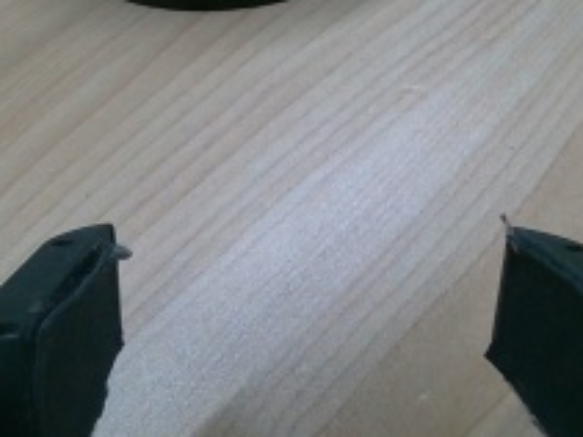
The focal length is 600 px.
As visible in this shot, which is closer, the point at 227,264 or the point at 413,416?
the point at 413,416

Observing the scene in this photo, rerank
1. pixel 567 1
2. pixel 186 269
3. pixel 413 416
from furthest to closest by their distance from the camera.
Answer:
1. pixel 567 1
2. pixel 186 269
3. pixel 413 416

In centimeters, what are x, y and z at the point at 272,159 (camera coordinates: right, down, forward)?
(-0.5, -1.6, 16.0)

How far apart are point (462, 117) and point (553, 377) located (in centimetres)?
9.1

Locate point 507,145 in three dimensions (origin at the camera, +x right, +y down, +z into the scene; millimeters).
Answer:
(54, -18, 156)

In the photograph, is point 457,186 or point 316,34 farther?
point 316,34

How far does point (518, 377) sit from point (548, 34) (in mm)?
119

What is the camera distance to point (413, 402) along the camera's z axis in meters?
0.123

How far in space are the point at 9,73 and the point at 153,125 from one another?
5.7 cm

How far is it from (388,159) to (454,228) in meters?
0.025

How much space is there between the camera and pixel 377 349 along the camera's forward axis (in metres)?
0.130

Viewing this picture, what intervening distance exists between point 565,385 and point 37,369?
0.069 metres

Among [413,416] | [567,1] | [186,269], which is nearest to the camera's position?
[413,416]

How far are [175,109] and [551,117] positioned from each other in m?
0.101

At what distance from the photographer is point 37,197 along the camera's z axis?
15.8cm

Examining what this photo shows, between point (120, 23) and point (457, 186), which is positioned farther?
point (120, 23)

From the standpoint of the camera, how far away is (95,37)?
191 mm

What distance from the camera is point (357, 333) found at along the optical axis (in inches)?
5.20

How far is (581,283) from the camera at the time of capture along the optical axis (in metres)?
0.080

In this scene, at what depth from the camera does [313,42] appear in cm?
18.2

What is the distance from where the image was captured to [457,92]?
167 millimetres

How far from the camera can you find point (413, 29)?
18.2 centimetres

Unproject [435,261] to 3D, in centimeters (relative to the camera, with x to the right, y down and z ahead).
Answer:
(3.3, 1.0, 14.0)
